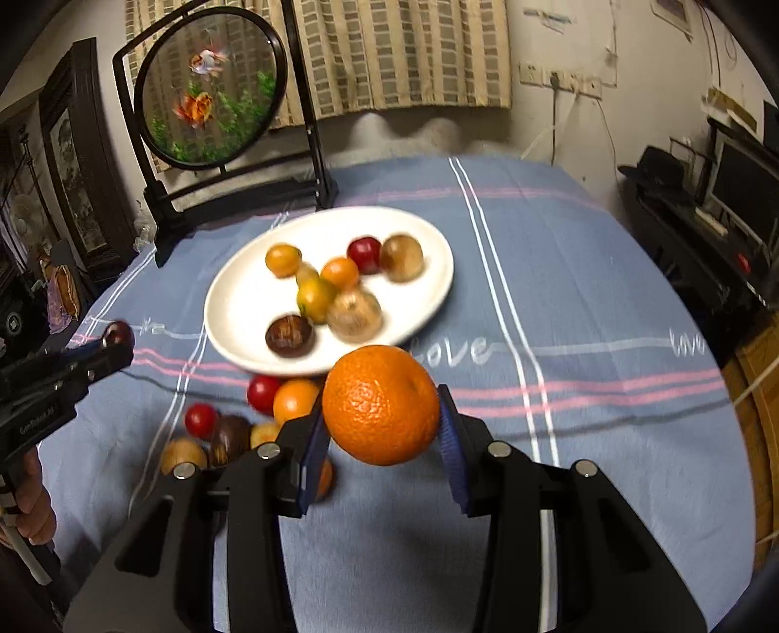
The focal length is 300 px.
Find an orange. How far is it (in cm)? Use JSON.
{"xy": [380, 399], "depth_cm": 9.0}
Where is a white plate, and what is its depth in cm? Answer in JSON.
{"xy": [244, 300], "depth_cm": 30.1}
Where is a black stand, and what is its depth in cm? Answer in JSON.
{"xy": [174, 225], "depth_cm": 46.6}
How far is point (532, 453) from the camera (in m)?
0.159
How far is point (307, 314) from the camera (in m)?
0.246
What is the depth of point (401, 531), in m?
0.142
